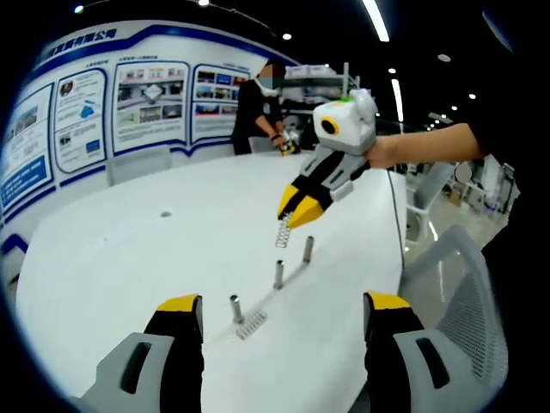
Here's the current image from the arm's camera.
camera to the spot at pixel (245, 258) distance pls
In m, please. A rough figure will do. Reply in plain English.
Answer:
Seen from the camera, the spot at pixel (245, 258) lies at a depth of 0.35 m.
For this image, is the camera closer to the spot at pixel (251, 166) or not, when compared with the spot at pixel (292, 325)?
Answer:
No
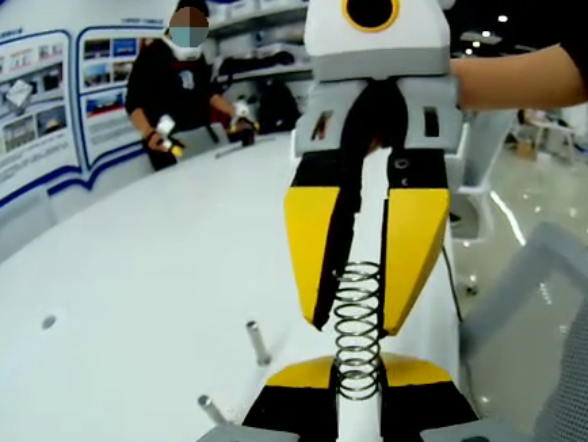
camera to the spot at pixel (309, 199) distance pls
In m, please. A rough figure will do. Reply in plain English.
Answer:
Seen from the camera, the spot at pixel (309, 199) lies at a depth of 0.10 m.
For this image, is the camera closer to the spot at pixel (191, 56) or not, when compared with the spot at pixel (298, 227)?
Answer:
No
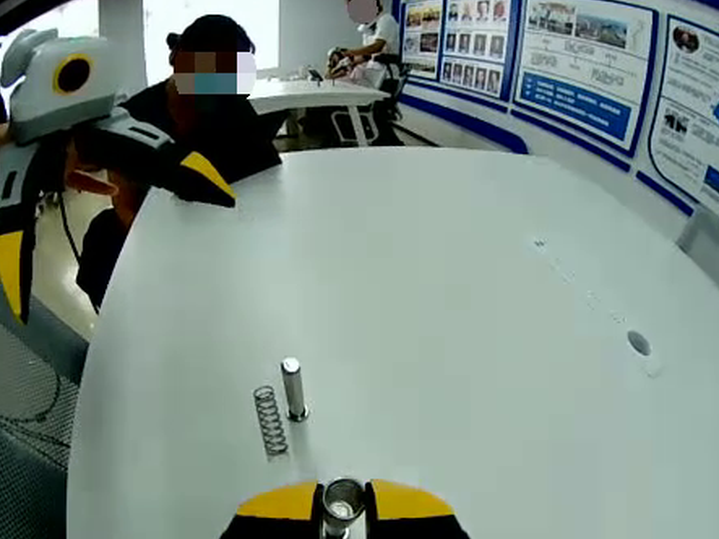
camera to the spot at pixel (197, 172) distance pls
In m, please. A rough figure will do. Reply in plain English.
Answer:
Seen from the camera, the spot at pixel (197, 172) lies at a depth of 0.20 m.
For this image, is the camera closer to the spot at pixel (409, 205) or not, when compared with the spot at pixel (359, 73)?
Answer:
Yes
